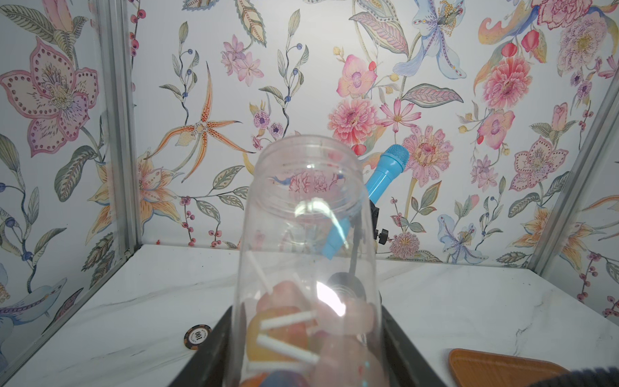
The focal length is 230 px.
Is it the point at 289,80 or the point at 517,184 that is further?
the point at 517,184

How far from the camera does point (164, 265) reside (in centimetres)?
49.2

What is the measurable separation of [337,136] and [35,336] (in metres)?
0.649

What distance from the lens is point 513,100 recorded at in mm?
602

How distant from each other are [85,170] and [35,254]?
15.3 cm

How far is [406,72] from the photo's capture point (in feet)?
1.792

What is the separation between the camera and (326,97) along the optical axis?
53.9 cm

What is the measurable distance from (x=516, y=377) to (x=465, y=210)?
1.322ft

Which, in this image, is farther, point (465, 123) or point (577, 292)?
point (577, 292)

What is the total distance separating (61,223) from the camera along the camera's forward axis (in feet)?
1.313

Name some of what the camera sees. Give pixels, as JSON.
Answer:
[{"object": "candies", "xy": [281, 332]}, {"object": "jar", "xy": [301, 244]}]

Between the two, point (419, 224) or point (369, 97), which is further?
point (419, 224)

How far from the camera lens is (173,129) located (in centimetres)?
51.8

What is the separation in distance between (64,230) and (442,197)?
85.8 centimetres

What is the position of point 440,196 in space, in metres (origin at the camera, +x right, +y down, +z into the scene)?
(0.371, 0.008, 0.656)

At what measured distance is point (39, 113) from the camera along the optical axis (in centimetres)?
34.4

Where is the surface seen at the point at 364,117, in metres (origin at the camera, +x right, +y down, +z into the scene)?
(0.136, -0.176, 0.564)

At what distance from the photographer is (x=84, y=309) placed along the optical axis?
37.1 centimetres
